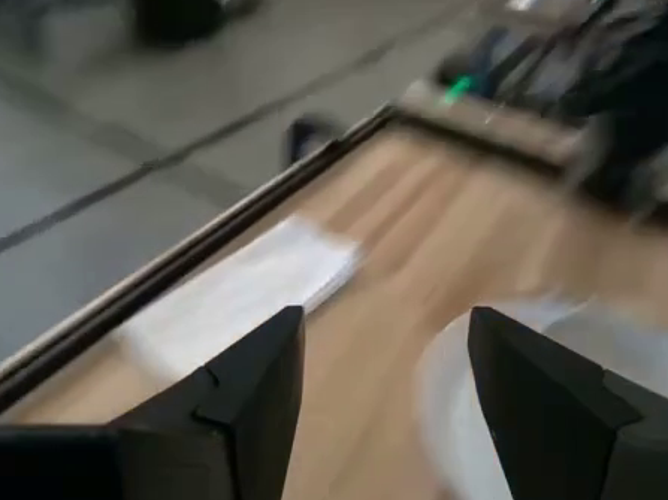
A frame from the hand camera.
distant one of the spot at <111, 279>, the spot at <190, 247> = the spot at <111, 279>
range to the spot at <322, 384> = 43.5 centimetres
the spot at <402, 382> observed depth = 44.2 centimetres
